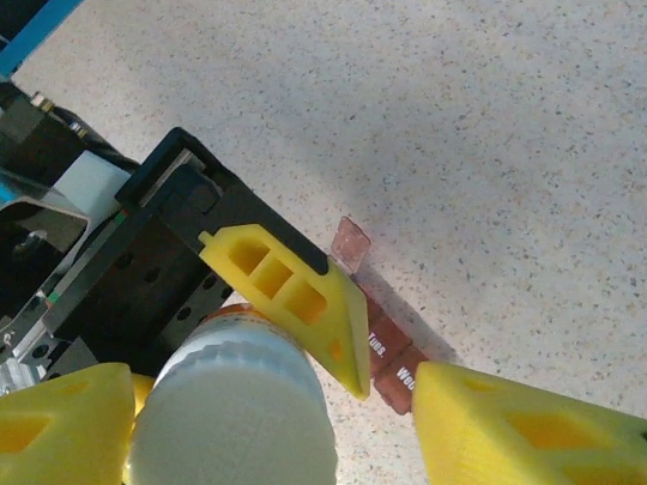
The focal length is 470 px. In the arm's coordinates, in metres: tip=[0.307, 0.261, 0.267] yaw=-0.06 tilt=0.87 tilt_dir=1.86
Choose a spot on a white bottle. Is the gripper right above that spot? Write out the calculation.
White bottle: pixel (234, 419)
Spot straight below the gripper: (273, 386)
Offset right in the picture ≈ -0.006 m
Offset up in the picture ≈ -0.006 m
Picture right, in the arm's axes = (cos(yaw), sin(yaw)) = (cos(-0.06), sin(-0.06)) = (0.998, -0.060)
Picture up, in the arm's axes = (-sin(yaw), cos(yaw)) = (0.060, 0.998)
Move = offset right × picture right + offset up × picture up = -0.006 × (0.998, -0.060) + (-0.006) × (0.060, 0.998) = (-0.006, -0.006) m
New position = tip + move = (0.307, 0.261) + (-0.006, -0.006) = (0.301, 0.255) m
Length of the move = √((-0.006)² + (-0.006)²) = 0.008 m
Lined up (within 0.02 m)? 0.008 < 0.02, so yes
